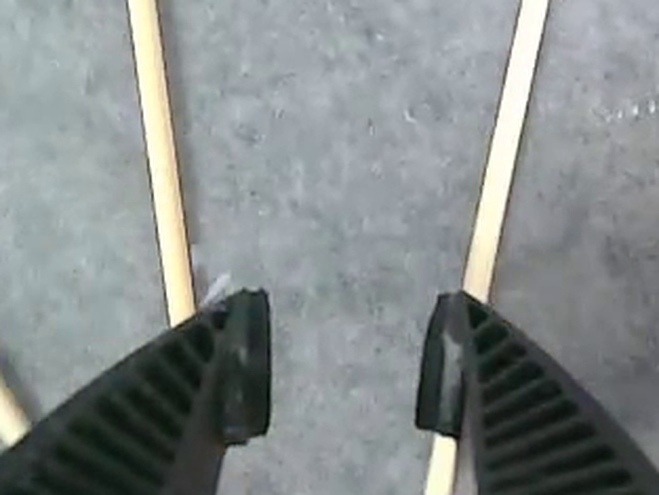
Work out how far the surface at x=373, y=447 is from the camera's viewpoint.
[A] 58.3 cm [B] 21.7 cm [C] 35.6 cm
Answer:
B
quick q: the surface at x=641, y=437 under 40 cm from the cam?
[A] No [B] Yes
Answer:
B
Not the pixel distance, the real one: how far is the surface at x=344, y=409 from the surface at x=373, y=447 (cm)?
Answer:
1.1 cm
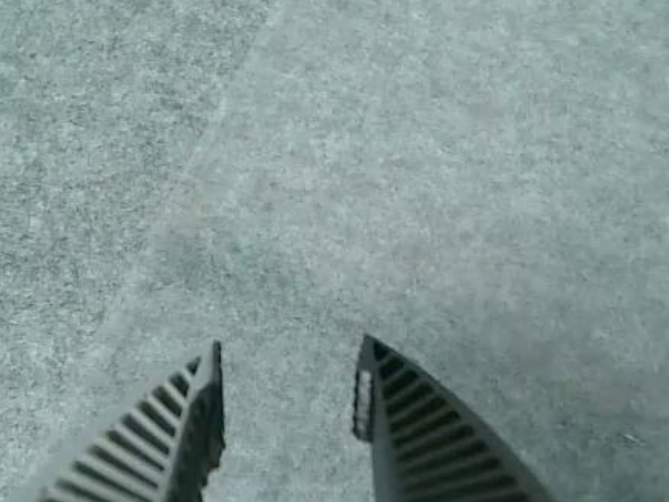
Work out how far the surface at x=497, y=383 is from the camera's viewpoint.
[A] 27.3 cm [B] 13.6 cm
Answer:
A
quick q: the surface at x=250, y=399 under 20 cm from the cam?
[A] Yes [B] No
Answer:
B
Not the pixel distance, the real one: how far is the surface at x=9, y=344 from the surface at x=358, y=33?
[A] 11.8 cm [B] 20.0 cm [C] 6.9 cm [D] 34.1 cm
Answer:
B
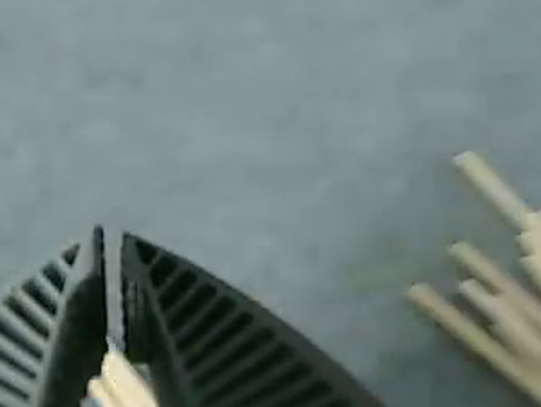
Work out how far the surface at x=256, y=38 is from the camera's viewpoint.
[A] 56.1 cm [B] 24.4 cm [C] 16.1 cm [D] 37.0 cm
Answer:
D
quick q: the surface at x=431, y=214 under 80 cm from the cam?
[A] Yes [B] No
Answer:
A
Not the pixel distance, the real one: how far is the surface at x=431, y=214 from the surface at x=368, y=317?
[A] 2.6 cm [B] 9.7 cm [C] 5.0 cm
Answer:
C
